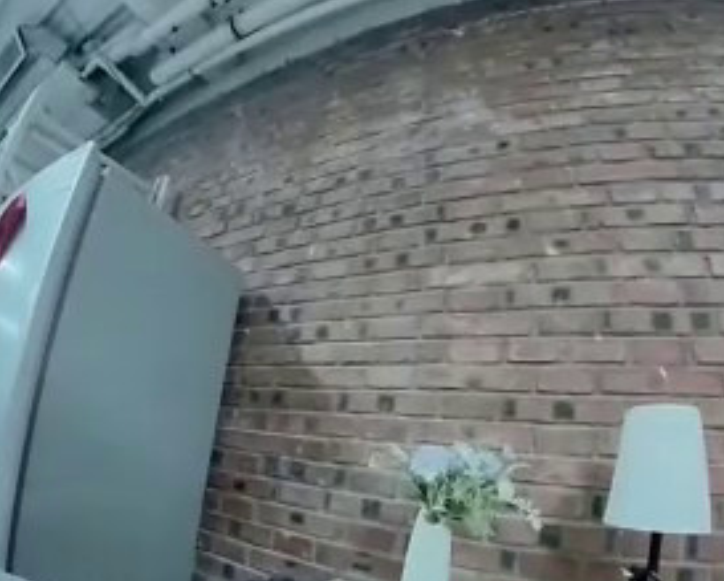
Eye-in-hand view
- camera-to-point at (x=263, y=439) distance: 94.7 cm.
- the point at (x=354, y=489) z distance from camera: 80.9 cm.
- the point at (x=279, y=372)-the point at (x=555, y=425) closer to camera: The point at (x=555, y=425).
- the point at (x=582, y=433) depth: 70.5 cm.
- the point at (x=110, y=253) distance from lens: 69.9 cm.
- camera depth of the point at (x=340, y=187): 120.1 cm.
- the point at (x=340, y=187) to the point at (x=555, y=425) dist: 84.2 cm.
